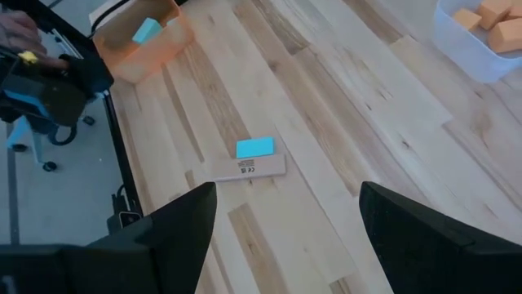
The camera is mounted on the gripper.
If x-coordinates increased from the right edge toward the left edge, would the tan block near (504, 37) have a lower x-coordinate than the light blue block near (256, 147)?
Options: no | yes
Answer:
yes
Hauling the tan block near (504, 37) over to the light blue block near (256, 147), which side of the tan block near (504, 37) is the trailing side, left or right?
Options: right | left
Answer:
right
